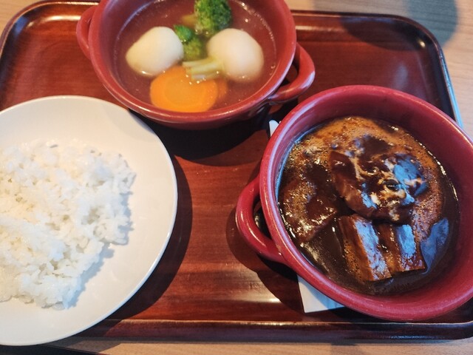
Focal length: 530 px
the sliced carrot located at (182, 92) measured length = 4.7 cm
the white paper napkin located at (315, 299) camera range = 32.6 cm
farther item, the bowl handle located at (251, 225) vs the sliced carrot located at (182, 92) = the sliced carrot
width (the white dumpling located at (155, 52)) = 3.9 cm
